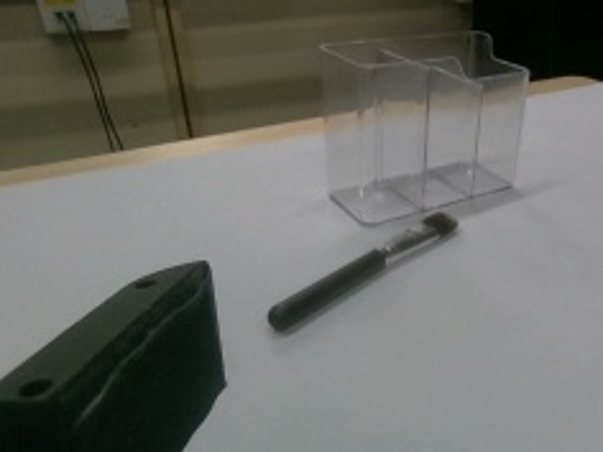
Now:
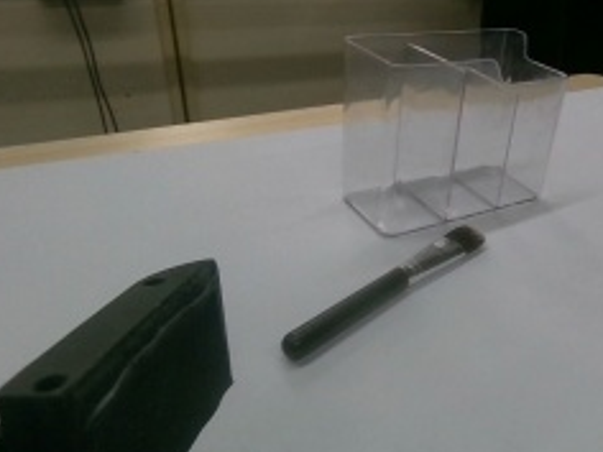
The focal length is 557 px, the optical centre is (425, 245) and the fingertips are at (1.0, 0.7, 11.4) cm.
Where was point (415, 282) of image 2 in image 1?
[392, 262]
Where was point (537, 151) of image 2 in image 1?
[507, 143]
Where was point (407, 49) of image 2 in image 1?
[379, 54]
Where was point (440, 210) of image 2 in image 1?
[417, 201]
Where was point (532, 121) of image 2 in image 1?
[499, 113]
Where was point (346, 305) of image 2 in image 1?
[326, 282]
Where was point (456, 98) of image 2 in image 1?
[423, 95]
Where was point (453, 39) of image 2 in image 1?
[424, 44]
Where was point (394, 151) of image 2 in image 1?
[371, 148]
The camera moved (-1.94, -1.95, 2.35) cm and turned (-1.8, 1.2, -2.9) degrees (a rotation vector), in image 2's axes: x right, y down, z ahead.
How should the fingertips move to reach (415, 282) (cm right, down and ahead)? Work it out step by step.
Same point in image 1: (392, 262)
Lens distortion: small
With the camera's turn undone = (392, 262) rotated by (1.8, -1.2, 2.9) degrees = (380, 243)
Disparity in y = 243 - 282 = -39 px
Pixels from centre = 243 - 245 = -2 px
Depth = (focal length × move down - pixels from centre × move ahead) / disparity = (557 × (-1.95) - (-2) × 2.35) / (-39) = (-1086.15 - (-4.7)) / (-39) = -1081.45 / (-39) = 27.7 cm
Right of the camera = (x - centre x) × depth / focal length = (415 - 425) × 27.7 / 557 = -0.5 cm
Down from the camera = (y - centre y) × depth / focal length = (282 - 245) × 27.7 / 557 = 1.8 cm
From the fingertips = (right, down, depth) - fingertips = (-0.5, 1.8, 27.7) - (1.0, 0.7, 11.4) = (-1.5, 1.1, 16.3) cm
Between the fingers? no
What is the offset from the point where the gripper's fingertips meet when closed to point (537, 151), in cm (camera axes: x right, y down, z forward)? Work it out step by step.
Same point in image 1: (507, 143)
Lens distortion: small
With the camera's turn undone = (507, 143) rotated by (1.8, -1.2, 2.9) degrees = (501, 129)
Disparity in x = 501 - 537 = -36 px
Pixels from centre = 501 - 425 = 76 px
Depth = (focal length × move right - pixels from centre × move ahead) / disparity = (557 × (-1.94) - 76 × 2.35) / (-36) = (-1080.58 - 178.6) / (-36) = -1259.18 / (-36) = 35.0 cm
Right of the camera = (x - centre x) × depth / focal length = (537 - 425) × 35.0 / 557 = 7.0 cm
Down from the camera = (y - centre y) × depth / focal length = (151 - 245) × 35.0 / 557 = -5.9 cm
From the fingertips = (right, down, depth) - fingertips = (7.0, -5.9, 35.0) - (1.0, 0.7, 11.4) = (6.0, -6.6, 23.6) cm
Between the fingers? no
